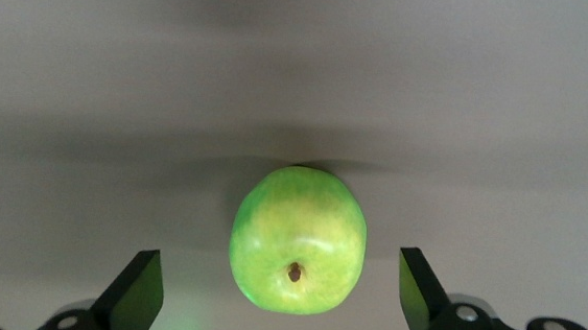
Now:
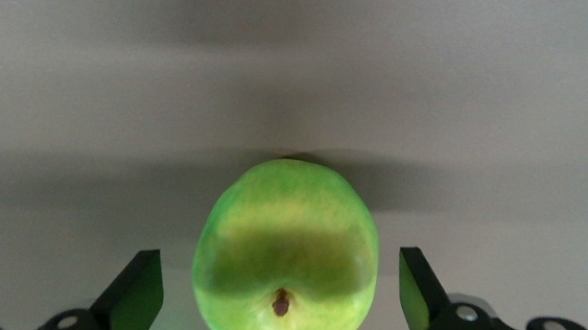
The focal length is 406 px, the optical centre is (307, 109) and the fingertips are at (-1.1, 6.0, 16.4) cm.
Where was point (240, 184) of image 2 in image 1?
[265, 185]
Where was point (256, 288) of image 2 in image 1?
[277, 261]
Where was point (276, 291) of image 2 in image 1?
[291, 264]
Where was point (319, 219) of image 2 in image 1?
[324, 213]
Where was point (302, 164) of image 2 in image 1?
[311, 171]
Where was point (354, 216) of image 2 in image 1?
[349, 211]
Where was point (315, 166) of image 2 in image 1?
[321, 173]
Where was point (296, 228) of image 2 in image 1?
[308, 219]
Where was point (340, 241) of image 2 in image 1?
[339, 229]
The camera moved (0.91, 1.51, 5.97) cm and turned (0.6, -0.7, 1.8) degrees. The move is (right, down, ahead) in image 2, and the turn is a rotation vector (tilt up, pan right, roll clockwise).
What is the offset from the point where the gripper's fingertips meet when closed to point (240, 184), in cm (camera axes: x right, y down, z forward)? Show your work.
Match in image 1: (265, 185)
Lens distortion: small
Corrected for the turn = (265, 185) rotated by (-0.6, 0.7, -1.8) degrees = (272, 191)
Parallax in x = 272 - 240 = 32 px
Pixels from centre = 272 - 307 = -35 px
Depth = (focal length · move right - pixels from centre · move ahead) / parallax = (406 · 0.91 - (-35) · 5.97) / 32 = (369.46 - (-208.95)) / 32 = 578.41 / 32 = 18.1 cm
Right of the camera = (x - centre x) · depth / focal length = (240 - 307) · 18.1 / 406 = -3.0 cm
Down from the camera = (y - centre y) · depth / focal length = (184 - 109) · 18.1 / 406 = 3.3 cm
Offset = (right, down, depth) - fingertips = (-3.0, 3.3, 18.1) - (-1.1, 6.0, 16.4) = (-1.9, -2.7, 1.7) cm
Between the fingers? no
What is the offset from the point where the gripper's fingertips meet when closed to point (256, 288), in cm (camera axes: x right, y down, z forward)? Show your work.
Match in image 1: (277, 261)
Lens distortion: small
Corrected for the turn = (277, 261) rotated by (-0.6, 0.7, -1.8) degrees = (287, 267)
Parallax in x = 287 - 256 = 31 px
Pixels from centre = 287 - 307 = -20 px
Depth = (focal length · move right - pixels from centre · move ahead) / parallax = (406 · 0.91 - (-20) · 5.97) / 31 = (369.46 - (-119.4)) / 31 = 488.86 / 31 = 15.8 cm
Right of the camera = (x - centre x) · depth / focal length = (256 - 307) · 15.8 / 406 = -2.0 cm
Down from the camera = (y - centre y) · depth / focal length = (288 - 109) · 15.8 / 406 = 7.0 cm
Offset = (right, down, depth) - fingertips = (-2.0, 7.0, 15.8) - (-1.1, 6.0, 16.4) = (-0.9, 1.0, -0.6) cm
Between the fingers? yes
